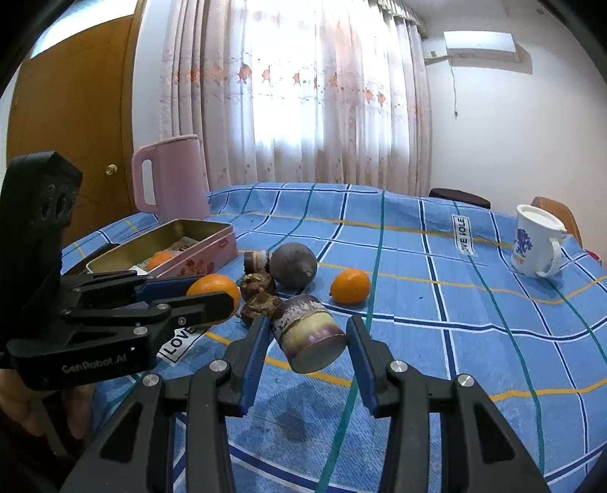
Prompt: The fruit seen at (x=351, y=286) width, in cm?
Response: 3.9

Prompt: What's the camera's distance to the dark stool, in cm?
Response: 169.9

Prompt: camera to the fruit seen at (x=351, y=286) distance pls
(in cm)
Response: 22.0

